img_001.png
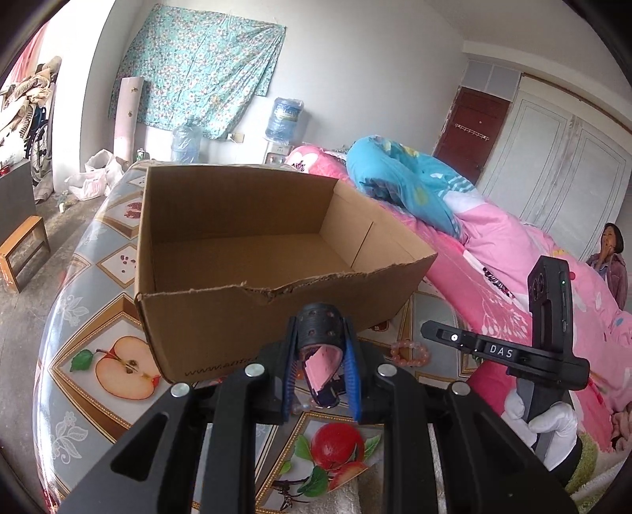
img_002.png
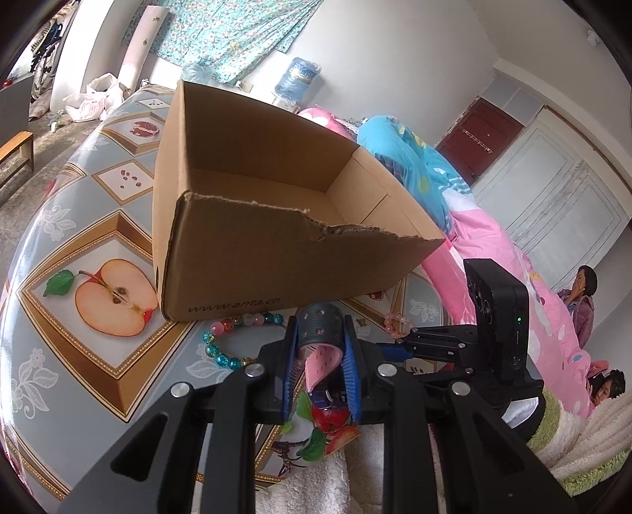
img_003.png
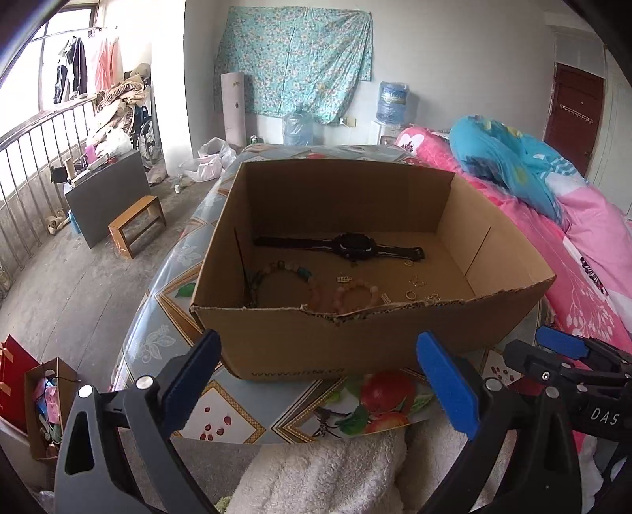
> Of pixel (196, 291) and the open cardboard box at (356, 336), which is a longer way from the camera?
open cardboard box at (356, 336)
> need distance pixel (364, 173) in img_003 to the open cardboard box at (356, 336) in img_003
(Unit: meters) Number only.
0.223
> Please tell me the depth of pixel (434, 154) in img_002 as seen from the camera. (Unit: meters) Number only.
0.859
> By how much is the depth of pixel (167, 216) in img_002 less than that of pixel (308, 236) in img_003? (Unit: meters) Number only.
0.245
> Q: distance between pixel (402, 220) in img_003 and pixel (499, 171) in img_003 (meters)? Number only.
0.400
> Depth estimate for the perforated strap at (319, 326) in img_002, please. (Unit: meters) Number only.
0.103
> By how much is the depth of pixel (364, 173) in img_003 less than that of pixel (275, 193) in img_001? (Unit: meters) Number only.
0.059
